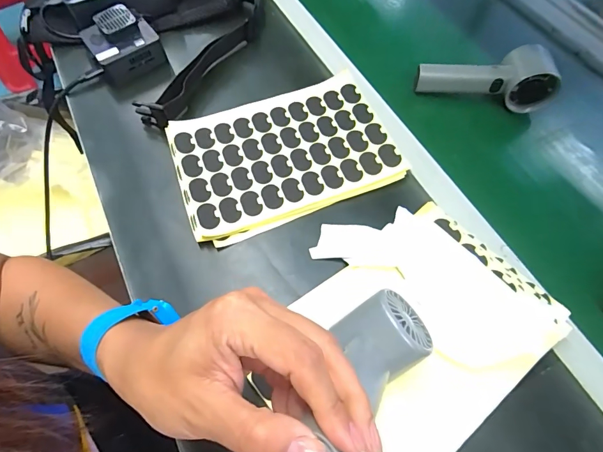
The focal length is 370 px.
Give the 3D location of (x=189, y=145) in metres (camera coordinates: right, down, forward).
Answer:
(-0.122, -0.087, 0.401)

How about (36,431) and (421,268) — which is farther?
(421,268)

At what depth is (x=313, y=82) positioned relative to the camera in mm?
448

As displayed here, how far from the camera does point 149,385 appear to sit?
16.9 centimetres

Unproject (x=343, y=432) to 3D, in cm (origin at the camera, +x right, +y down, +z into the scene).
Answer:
(1.7, 8.3, 14.8)

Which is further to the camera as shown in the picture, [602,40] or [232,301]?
[602,40]

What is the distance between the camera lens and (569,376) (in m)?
0.302

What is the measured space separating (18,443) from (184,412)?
0.308 ft

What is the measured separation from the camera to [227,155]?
0.399 meters

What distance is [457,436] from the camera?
0.272 metres

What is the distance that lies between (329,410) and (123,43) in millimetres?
477

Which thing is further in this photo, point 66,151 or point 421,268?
point 66,151

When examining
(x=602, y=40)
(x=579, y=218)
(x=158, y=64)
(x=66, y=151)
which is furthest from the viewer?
(x=66, y=151)

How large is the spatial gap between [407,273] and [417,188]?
0.317ft

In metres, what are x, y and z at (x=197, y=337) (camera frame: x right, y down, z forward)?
(-0.046, 0.050, 0.164)

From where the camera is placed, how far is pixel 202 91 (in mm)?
450

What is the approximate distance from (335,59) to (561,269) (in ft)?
1.207

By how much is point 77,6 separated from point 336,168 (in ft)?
1.243

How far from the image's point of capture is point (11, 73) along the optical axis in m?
1.474

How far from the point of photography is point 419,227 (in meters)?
0.352

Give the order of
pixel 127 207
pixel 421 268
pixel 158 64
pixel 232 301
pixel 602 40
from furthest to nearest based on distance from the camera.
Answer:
pixel 602 40, pixel 158 64, pixel 127 207, pixel 421 268, pixel 232 301

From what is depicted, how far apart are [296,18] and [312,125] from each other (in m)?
0.208

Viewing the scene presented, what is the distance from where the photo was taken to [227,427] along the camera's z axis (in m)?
0.148
